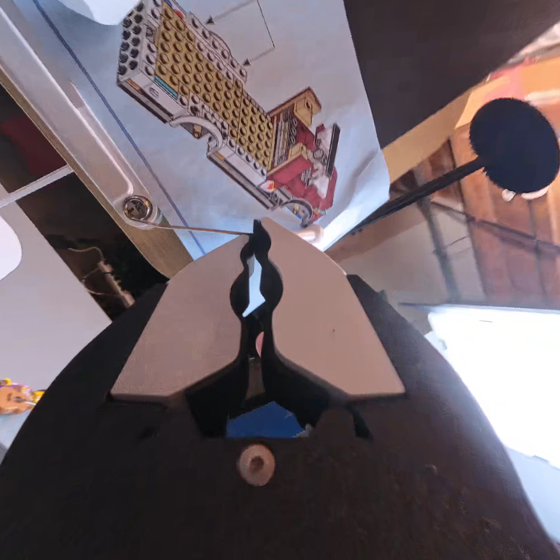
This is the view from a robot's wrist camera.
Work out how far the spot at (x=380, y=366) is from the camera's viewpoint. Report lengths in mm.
74 mm
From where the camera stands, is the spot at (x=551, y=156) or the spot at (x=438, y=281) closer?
the spot at (x=551, y=156)
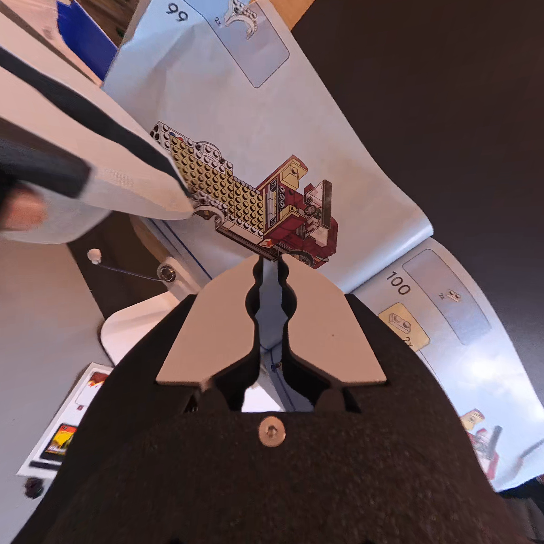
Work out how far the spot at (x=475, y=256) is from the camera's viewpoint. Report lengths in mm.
125 mm
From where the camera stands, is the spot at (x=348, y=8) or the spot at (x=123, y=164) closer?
the spot at (x=123, y=164)
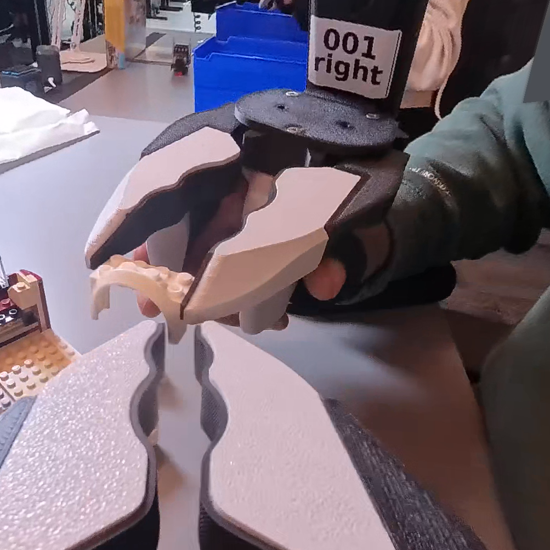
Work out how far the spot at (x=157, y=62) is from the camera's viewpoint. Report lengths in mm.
1235 mm
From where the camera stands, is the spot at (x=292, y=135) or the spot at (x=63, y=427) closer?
the spot at (x=63, y=427)
